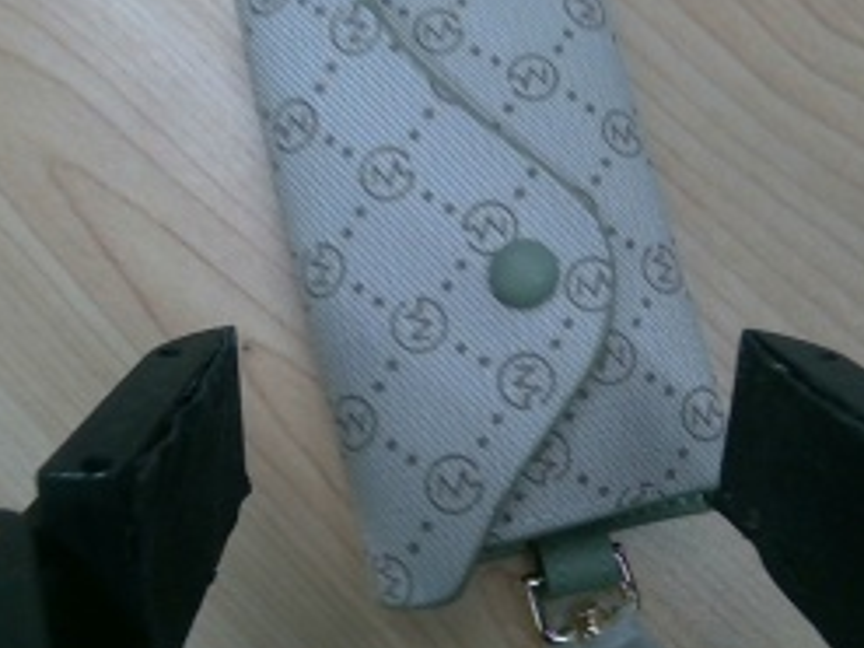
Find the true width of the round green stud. My estimate is 10 mm.
